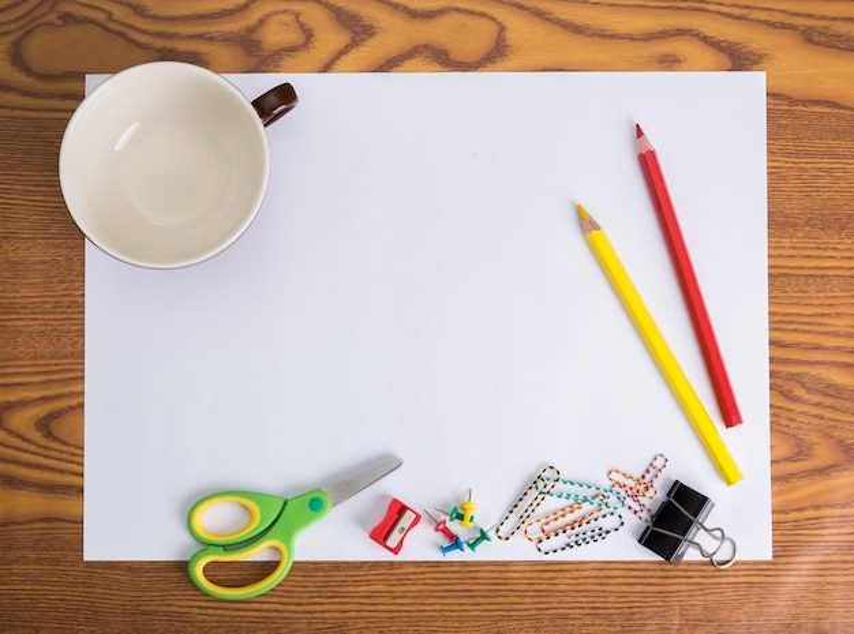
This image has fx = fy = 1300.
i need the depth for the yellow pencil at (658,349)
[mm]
The depth is 766 mm.
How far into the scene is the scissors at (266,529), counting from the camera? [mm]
The camera is 765 mm from the scissors at (266,529).
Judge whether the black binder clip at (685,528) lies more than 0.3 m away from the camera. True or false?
true
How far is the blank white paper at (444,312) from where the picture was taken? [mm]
774 mm, roughly.
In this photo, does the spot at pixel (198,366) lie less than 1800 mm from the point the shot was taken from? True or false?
true
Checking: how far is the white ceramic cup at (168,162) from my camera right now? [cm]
Depth: 75.8 cm.
